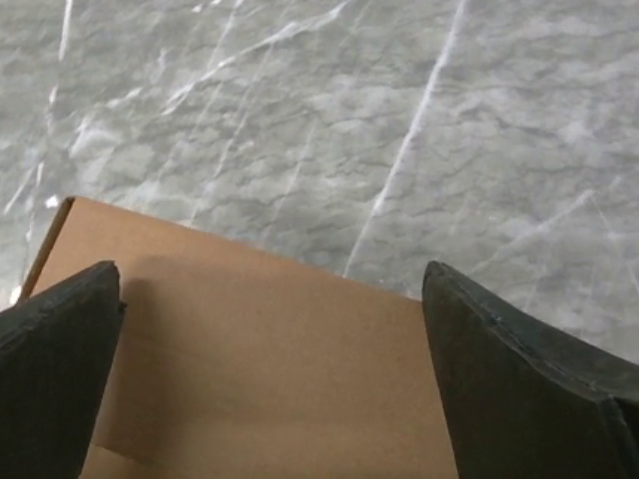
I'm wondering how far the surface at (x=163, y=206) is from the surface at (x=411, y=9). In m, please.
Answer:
That's roughly 0.156 m.
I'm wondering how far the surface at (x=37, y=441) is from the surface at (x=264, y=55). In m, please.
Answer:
That's roughly 0.223 m.
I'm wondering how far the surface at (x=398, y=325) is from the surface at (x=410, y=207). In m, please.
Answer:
That's roughly 0.118 m.
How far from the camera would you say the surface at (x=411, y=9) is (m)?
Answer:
Around 0.289 m.
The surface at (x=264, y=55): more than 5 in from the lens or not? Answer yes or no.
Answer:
Yes
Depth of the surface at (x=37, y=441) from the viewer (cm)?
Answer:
Maybe 10.1 cm.
